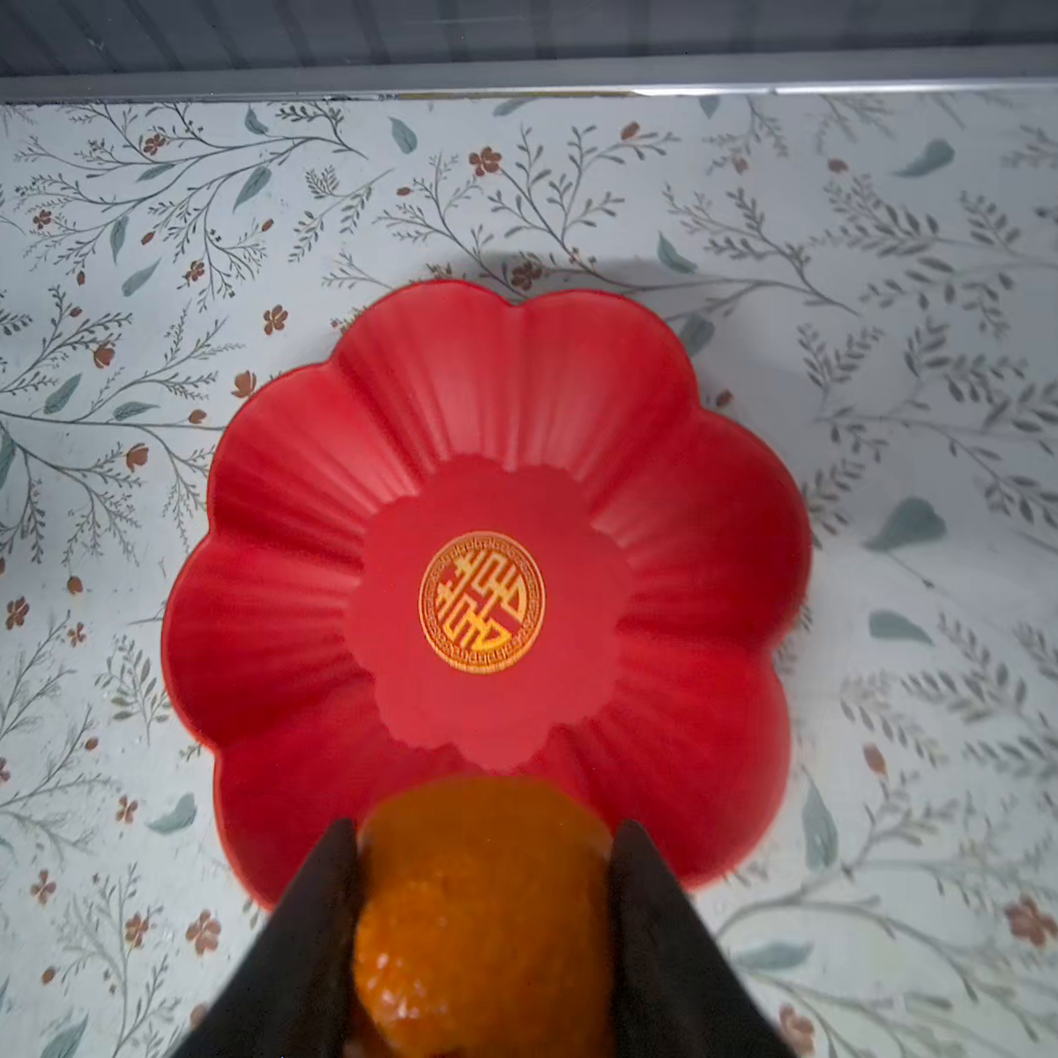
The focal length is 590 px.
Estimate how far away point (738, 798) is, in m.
0.195
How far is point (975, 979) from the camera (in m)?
0.205
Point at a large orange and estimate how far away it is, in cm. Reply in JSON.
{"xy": [486, 935], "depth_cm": 7.1}
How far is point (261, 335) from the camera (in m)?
0.336
